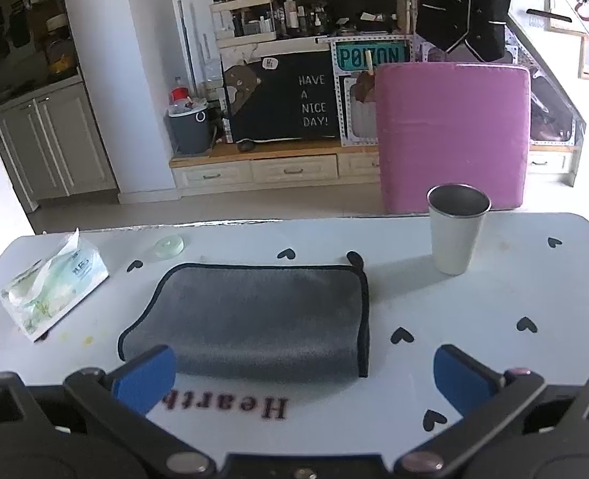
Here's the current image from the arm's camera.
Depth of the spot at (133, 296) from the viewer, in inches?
~22.3 in
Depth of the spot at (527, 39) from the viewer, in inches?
~61.0 in
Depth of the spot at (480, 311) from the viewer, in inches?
~17.7 in
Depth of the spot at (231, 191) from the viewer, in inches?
~91.7 in
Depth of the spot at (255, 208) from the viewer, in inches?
~85.5 in
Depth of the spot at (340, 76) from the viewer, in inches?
~73.2 in
